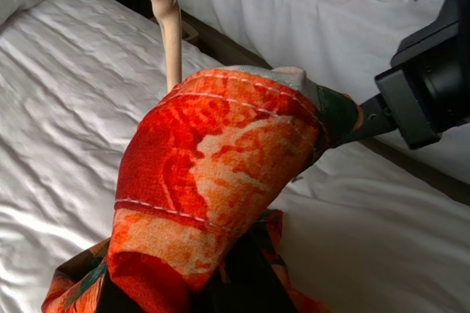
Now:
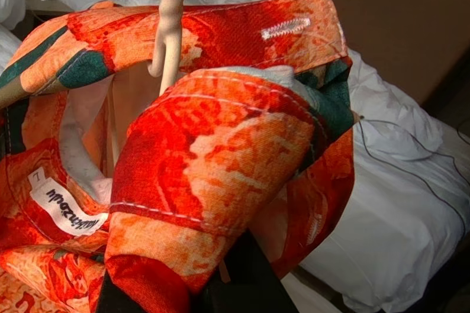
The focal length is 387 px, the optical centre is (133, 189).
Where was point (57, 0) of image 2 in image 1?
out of view
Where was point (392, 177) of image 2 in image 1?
out of view
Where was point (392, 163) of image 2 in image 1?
out of view
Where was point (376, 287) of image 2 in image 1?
out of view
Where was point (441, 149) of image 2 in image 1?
out of view
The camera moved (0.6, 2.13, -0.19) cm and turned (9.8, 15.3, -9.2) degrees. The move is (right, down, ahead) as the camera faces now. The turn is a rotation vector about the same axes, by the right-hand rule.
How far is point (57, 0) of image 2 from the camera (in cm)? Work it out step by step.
Same point in image 1: out of view, so can't triangulate
Depth by eye ~ 169.8 cm
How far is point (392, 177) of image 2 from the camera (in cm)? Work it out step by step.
Same point in image 1: out of view, so can't triangulate
Depth by eye ~ 103.4 cm
